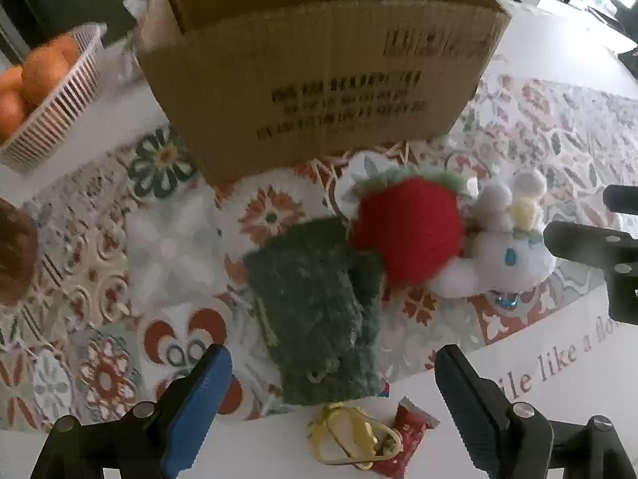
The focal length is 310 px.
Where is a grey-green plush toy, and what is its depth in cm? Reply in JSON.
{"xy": [318, 289], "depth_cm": 18.4}
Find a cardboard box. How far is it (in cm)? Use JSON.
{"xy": [287, 55], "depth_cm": 13.8}
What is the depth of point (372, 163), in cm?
25.9
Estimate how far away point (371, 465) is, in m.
0.18
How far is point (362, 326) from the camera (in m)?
0.18
